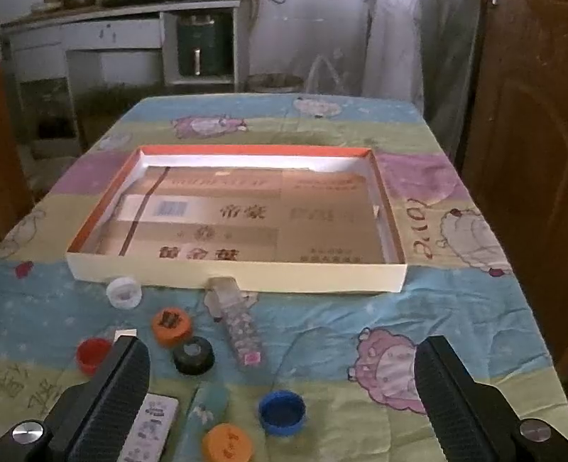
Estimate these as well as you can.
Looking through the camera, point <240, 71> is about 6 feet away.
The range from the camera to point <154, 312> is 1 foot.
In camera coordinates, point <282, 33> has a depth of 7 feet.
